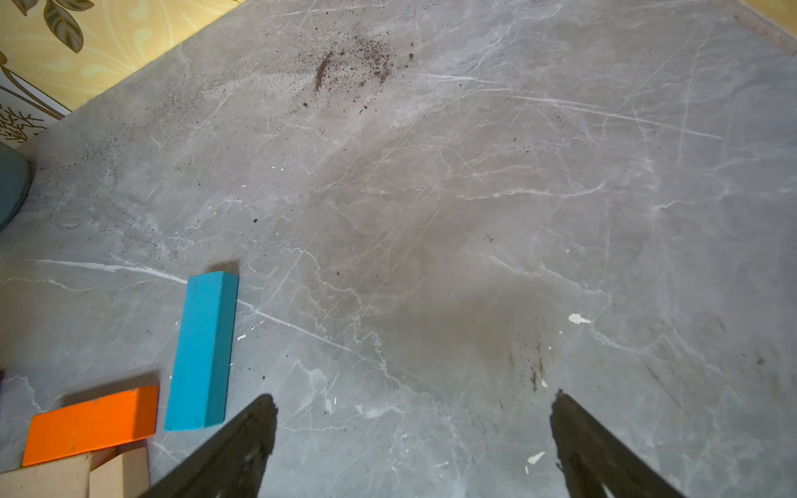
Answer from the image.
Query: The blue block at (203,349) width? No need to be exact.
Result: The blue block at (203,349): about 4 centimetres.
